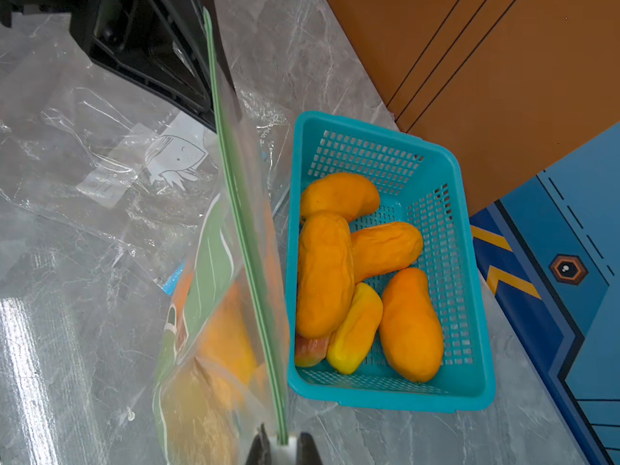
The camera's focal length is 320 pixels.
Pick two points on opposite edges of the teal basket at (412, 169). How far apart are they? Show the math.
Physical size ≈ 35.3 cm
Edges: (384, 128), (392, 409)
Apparent size = √((392 − 384)² + (409 − 128)²) = 281 px
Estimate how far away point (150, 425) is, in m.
0.37
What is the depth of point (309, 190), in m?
0.45
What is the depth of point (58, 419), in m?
0.35
